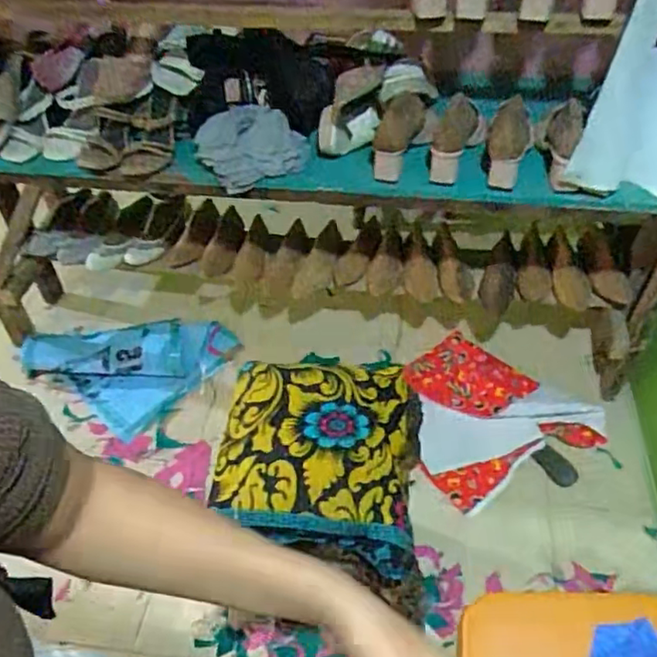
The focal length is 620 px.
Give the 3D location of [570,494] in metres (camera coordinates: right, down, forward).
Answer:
(0.517, 0.354, 1.319)

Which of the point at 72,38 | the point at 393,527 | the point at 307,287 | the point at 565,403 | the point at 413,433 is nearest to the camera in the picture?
the point at 393,527

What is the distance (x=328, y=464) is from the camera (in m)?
0.80

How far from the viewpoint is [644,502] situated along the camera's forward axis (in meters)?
1.31

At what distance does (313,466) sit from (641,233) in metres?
0.86

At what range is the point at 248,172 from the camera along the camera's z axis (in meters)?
1.10

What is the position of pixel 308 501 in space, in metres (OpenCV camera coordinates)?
(-0.024, 0.211, 0.761)

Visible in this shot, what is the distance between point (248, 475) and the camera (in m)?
0.80

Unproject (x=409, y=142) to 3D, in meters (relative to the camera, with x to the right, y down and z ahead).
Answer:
(0.147, -0.337, 1.113)

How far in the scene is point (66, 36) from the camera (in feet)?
4.10

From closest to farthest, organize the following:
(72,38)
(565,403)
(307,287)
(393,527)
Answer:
1. (393,527)
2. (72,38)
3. (565,403)
4. (307,287)

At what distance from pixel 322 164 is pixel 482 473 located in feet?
2.44

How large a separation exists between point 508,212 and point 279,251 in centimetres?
70.0

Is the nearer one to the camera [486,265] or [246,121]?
[246,121]

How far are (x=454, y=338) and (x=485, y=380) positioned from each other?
13.3 centimetres

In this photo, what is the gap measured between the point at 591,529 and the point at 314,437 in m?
0.77

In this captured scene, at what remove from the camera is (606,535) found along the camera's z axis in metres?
1.27

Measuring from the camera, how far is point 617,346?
136.3 centimetres

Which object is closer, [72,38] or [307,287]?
[72,38]

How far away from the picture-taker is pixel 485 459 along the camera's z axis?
138.0cm

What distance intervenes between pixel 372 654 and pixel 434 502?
936 mm

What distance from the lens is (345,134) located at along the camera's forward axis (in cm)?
112.4

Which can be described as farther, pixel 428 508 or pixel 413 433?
pixel 428 508
